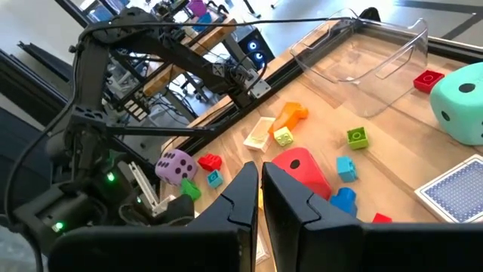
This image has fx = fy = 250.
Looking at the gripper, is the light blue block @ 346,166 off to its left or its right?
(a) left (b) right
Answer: (b) right
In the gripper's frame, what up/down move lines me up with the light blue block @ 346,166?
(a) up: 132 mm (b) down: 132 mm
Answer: (b) down: 132 mm
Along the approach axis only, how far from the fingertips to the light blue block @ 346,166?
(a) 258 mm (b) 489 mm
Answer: (a) 258 mm
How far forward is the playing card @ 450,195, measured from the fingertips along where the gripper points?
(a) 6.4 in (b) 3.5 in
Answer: (a) 6.4 in
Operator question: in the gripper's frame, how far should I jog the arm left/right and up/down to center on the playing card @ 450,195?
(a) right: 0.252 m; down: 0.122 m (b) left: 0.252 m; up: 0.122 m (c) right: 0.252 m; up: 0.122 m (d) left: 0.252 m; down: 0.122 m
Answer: (a) right: 0.252 m; down: 0.122 m
